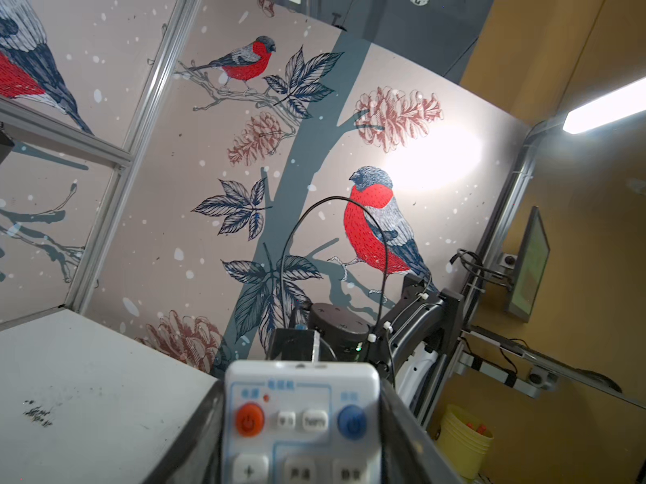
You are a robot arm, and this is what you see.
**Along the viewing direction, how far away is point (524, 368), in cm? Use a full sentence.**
The z-distance from the camera to point (524, 368) is 80.9 centimeters.

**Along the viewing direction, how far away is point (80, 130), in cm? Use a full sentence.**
The z-distance from the camera to point (80, 130) is 52.8 centimeters.

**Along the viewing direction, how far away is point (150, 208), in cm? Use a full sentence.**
The z-distance from the camera to point (150, 208) is 73.3 centimeters.

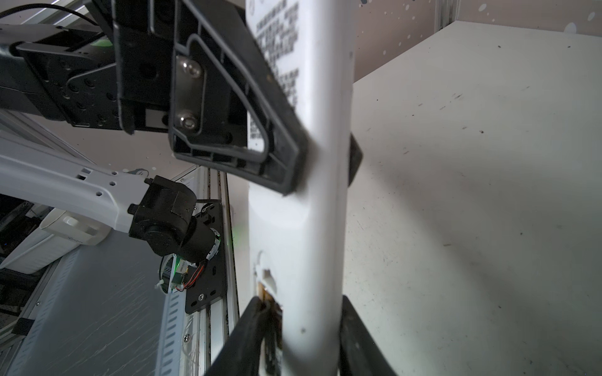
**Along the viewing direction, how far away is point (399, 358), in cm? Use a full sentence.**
The z-distance from the camera to point (399, 358) is 21.1 centimeters.

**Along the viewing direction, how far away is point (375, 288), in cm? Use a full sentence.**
The z-distance from the camera to point (375, 288) is 25.6 centimeters.

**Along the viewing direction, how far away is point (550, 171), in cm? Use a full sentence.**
The z-distance from the camera to point (550, 171) is 25.8 centimeters.

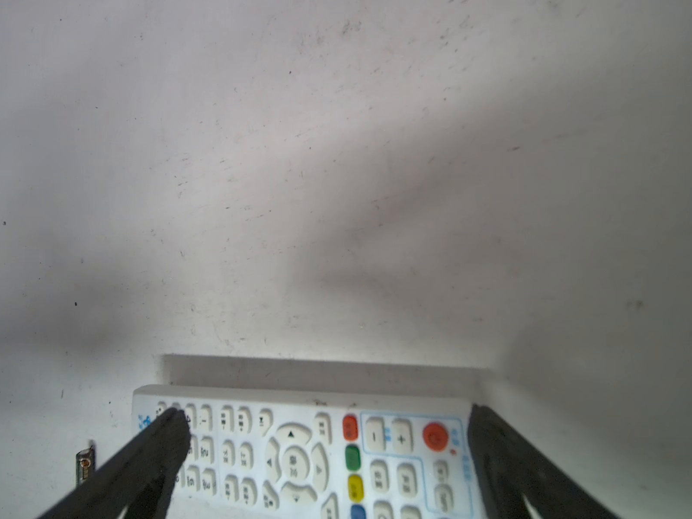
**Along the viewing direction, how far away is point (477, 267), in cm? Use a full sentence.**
The z-distance from the camera to point (477, 267) is 12.0 centimeters.

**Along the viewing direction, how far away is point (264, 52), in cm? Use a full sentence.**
The z-distance from the camera to point (264, 52) is 16.1 centimeters.

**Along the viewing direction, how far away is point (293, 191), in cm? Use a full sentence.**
The z-distance from the camera to point (293, 191) is 15.2 centimeters.

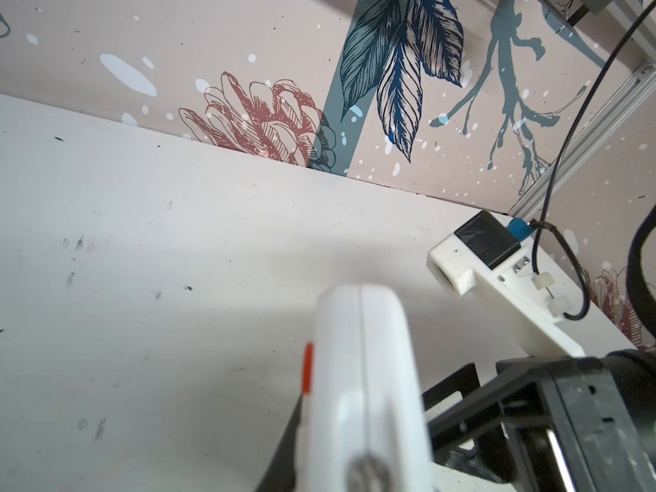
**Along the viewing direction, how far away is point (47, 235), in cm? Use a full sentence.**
The z-distance from the camera to point (47, 235) is 25.3 centimeters.

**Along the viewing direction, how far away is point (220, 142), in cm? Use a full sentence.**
The z-distance from the camera to point (220, 142) is 47.8 centimeters.

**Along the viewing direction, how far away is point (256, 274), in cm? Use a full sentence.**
The z-distance from the camera to point (256, 274) is 30.5 centimeters.

